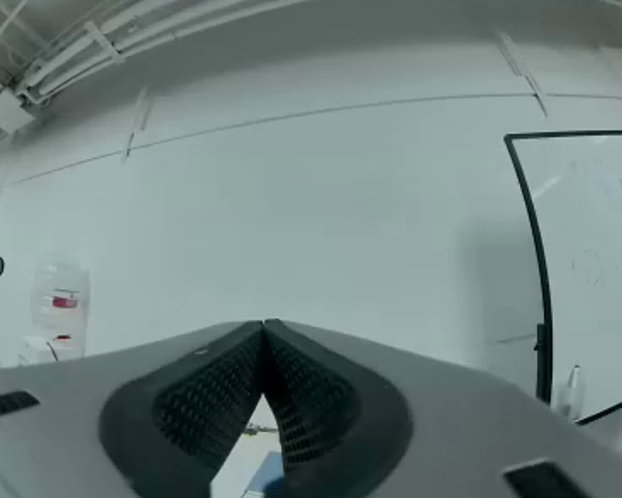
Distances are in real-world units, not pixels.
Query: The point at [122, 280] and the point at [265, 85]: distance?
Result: 1.44 metres.
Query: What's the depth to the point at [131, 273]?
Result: 1.21 metres.
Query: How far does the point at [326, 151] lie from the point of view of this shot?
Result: 1.17 metres.
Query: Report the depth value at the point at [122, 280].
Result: 1.21 metres.
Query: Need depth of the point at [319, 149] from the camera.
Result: 1.17 metres.
